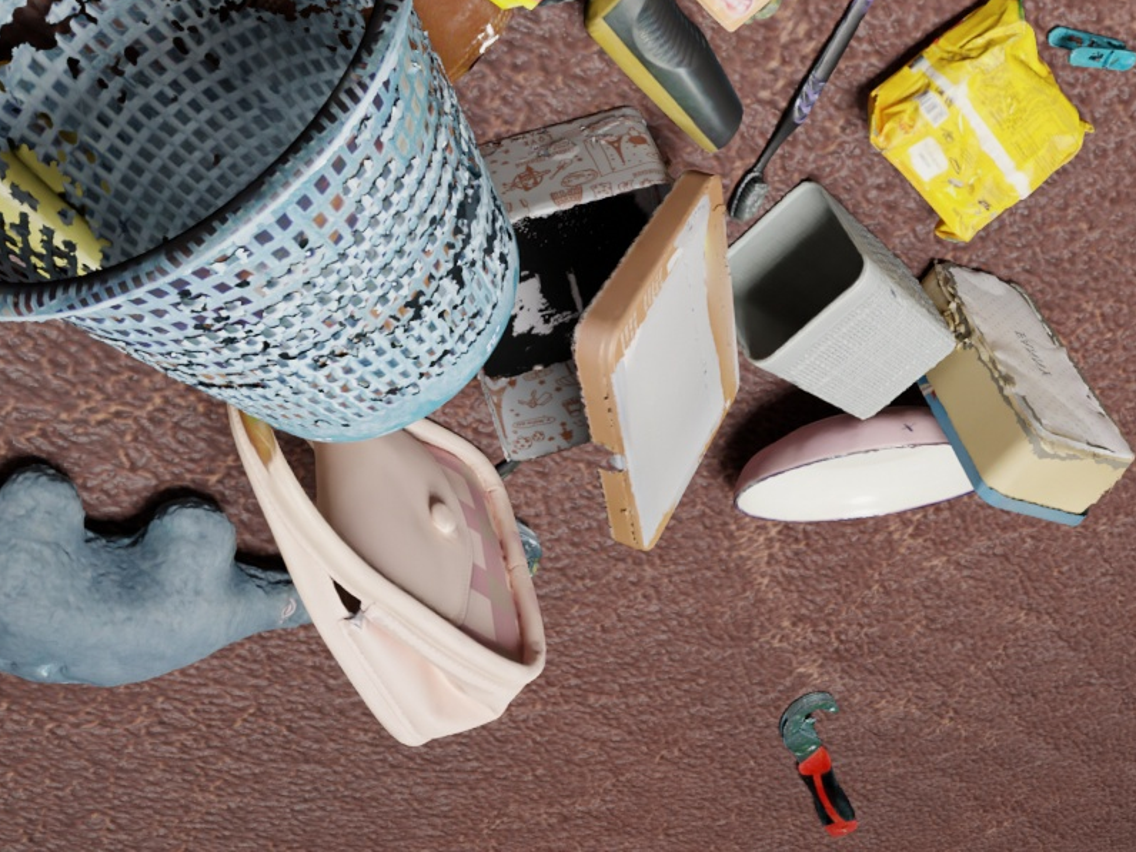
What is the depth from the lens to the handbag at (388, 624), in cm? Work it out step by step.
Edges: (264, 422), (404, 744)
Physical span across the line of sight ~ 19.7 cm
Apparent span = sqrt((404 - 264)**2 + (744 - 422)**2) = 351 px
Focal length ~ 1310 px
Depth = focal length * physical span / apparent span = 1310 * 19.7 / 351 = 73.5 cm
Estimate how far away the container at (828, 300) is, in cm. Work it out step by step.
Edges: (747, 230), (906, 390)
Physical span across the line of sight ~ 13.5 cm
Apparent span = sqrt((906 - 747)**2 + (390 - 230)**2) = 226 px
Depth = focal length * physical span / apparent span = 1310 * 13.5 / 226 = 78.3 cm
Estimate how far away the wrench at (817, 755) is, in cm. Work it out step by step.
Edges: (810, 692), (834, 837)
Physical span across the line of sight ~ 14.0 cm
Apparent span = sqrt((834 - 810)**2 + (837 - 692)**2) = 147 px
Depth = focal length * physical span / apparent span = 1310 * 14.0 / 147 = 124.8 cm
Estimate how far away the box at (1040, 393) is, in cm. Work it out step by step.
Edges: (924, 274), (1083, 516)
Physical span across the line of sight ~ 17.7 cm
Apparent span = sqrt((1083 - 924)**2 + (516 - 274)**2) = 290 px
Depth = focal length * physical span / apparent span = 1310 * 17.7 / 290 = 80.0 cm
